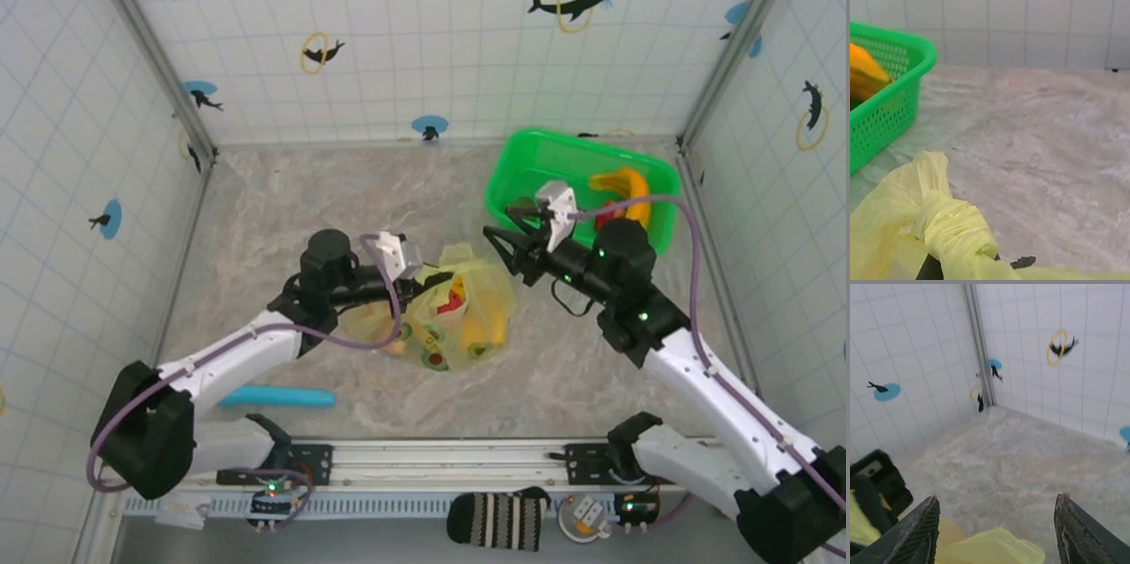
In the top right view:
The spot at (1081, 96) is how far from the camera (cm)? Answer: 58.6 cm.
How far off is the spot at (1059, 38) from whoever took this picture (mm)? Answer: 702 mm.
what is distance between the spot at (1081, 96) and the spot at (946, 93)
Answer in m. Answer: 0.189 m.
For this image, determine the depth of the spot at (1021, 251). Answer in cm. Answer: 38.9 cm.
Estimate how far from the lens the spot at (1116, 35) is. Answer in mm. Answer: 686 mm.
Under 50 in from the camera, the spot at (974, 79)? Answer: Yep.
